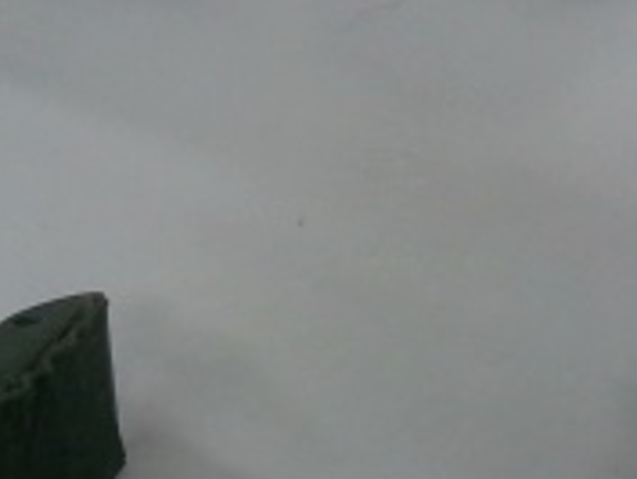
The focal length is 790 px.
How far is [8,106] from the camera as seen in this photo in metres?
0.14

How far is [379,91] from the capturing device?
0.446ft

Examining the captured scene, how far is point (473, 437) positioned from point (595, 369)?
0.81 inches

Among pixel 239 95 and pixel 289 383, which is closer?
pixel 289 383

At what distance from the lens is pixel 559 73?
0.450 ft

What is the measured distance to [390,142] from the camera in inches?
5.13

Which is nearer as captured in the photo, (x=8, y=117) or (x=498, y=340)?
(x=498, y=340)

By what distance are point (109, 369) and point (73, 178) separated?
0.157 ft

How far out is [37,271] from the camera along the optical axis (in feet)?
0.39

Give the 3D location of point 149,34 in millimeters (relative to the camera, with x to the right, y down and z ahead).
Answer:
(-30, -37, 145)

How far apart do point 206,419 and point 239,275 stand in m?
0.02

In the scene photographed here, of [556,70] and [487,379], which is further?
[556,70]

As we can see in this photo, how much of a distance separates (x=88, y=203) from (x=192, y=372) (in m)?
0.04

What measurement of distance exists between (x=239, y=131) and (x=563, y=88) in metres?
0.06

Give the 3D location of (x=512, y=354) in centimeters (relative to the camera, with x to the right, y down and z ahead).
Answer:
(2.8, 1.6, 11.0)

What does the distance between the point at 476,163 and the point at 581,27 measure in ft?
0.12

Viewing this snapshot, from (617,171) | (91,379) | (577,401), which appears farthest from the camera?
(617,171)

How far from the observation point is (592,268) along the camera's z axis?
11.7 cm

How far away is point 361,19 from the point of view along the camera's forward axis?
0.14m

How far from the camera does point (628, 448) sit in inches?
4.02

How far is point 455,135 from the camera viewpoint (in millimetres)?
131

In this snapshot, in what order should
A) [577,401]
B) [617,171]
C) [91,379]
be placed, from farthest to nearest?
[617,171] → [577,401] → [91,379]

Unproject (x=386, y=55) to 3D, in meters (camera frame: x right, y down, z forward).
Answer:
(0.012, -0.032, 0.140)
